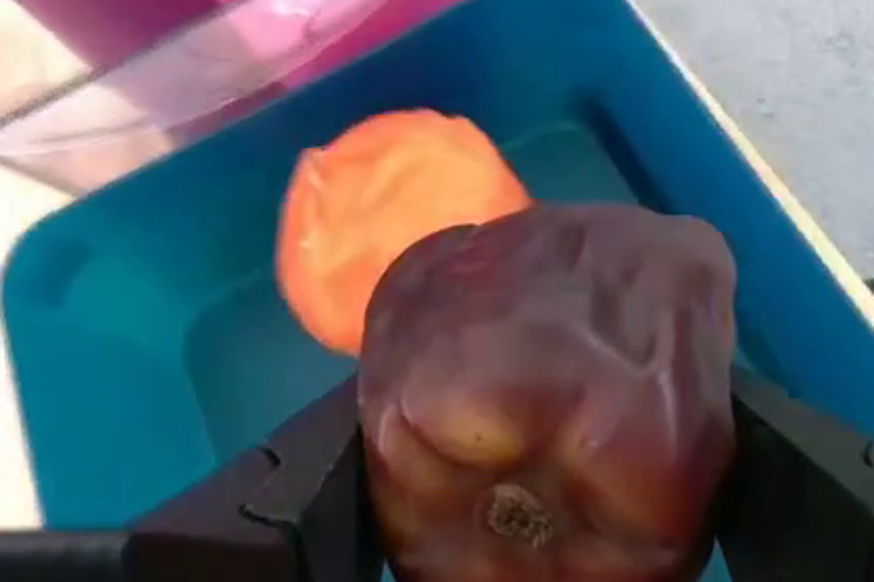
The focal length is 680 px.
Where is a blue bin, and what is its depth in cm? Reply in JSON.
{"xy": [94, 295], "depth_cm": 20.6}
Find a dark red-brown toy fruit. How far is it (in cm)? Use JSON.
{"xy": [541, 378], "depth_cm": 7.3}
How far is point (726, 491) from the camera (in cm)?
8.6
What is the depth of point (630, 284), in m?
0.080
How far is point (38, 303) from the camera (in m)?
0.188
